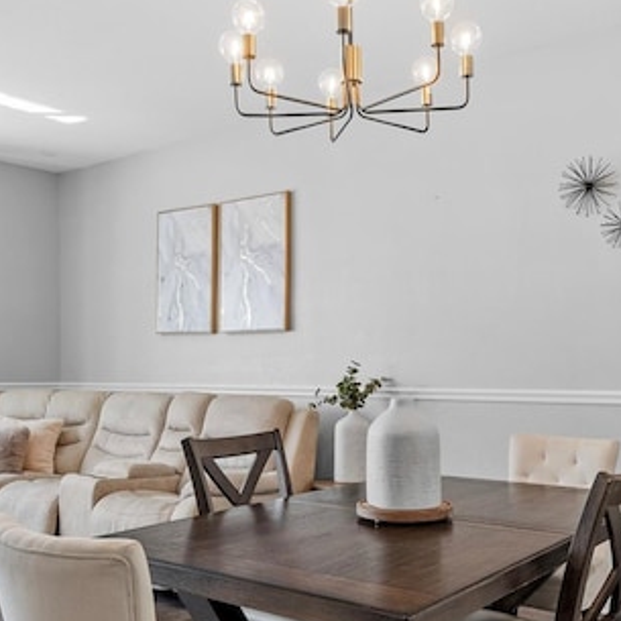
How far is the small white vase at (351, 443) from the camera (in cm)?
387.5
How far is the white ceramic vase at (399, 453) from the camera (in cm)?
188.8
